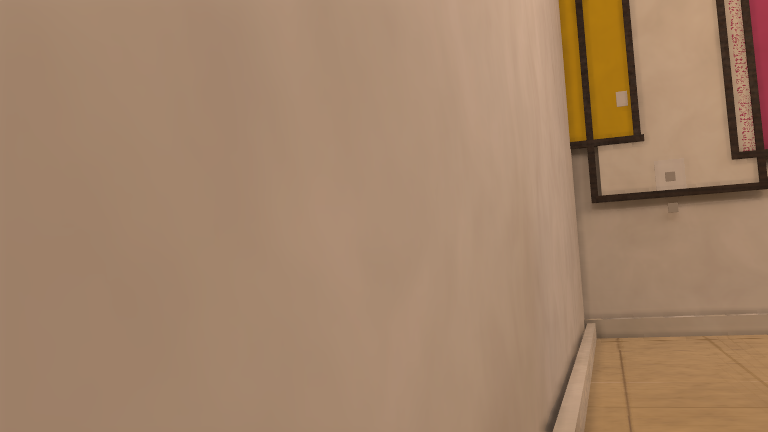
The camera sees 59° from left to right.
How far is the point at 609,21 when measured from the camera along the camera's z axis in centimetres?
456.0

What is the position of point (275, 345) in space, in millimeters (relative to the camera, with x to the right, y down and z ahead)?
(-58, 70, 368)

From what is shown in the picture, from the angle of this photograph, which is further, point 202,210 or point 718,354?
point 718,354

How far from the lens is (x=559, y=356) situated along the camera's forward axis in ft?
7.382

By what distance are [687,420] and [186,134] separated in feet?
6.995

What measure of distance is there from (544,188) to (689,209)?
2.626m

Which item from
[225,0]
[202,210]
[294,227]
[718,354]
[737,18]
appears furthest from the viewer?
[737,18]

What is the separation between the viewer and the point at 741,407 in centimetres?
220.3

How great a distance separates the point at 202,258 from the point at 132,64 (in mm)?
89

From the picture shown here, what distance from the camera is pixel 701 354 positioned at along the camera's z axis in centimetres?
344.6

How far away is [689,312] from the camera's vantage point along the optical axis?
14.315 feet

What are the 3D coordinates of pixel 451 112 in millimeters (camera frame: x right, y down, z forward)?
(86, -132, 871)

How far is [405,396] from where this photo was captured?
586mm

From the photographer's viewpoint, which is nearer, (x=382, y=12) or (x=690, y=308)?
(x=382, y=12)

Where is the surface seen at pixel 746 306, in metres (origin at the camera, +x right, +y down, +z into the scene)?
(2.257, 0.563, 4.265)

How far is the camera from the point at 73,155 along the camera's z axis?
0.238 metres

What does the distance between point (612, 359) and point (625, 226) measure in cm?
132.9

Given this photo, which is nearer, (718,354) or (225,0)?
(225,0)

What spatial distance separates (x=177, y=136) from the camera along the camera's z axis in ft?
0.976

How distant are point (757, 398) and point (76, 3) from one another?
2591 millimetres

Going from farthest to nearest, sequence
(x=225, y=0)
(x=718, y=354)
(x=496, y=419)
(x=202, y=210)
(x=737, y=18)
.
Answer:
(x=737, y=18) > (x=718, y=354) > (x=496, y=419) > (x=225, y=0) > (x=202, y=210)

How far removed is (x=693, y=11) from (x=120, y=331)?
483.8 centimetres

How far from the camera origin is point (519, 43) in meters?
1.798
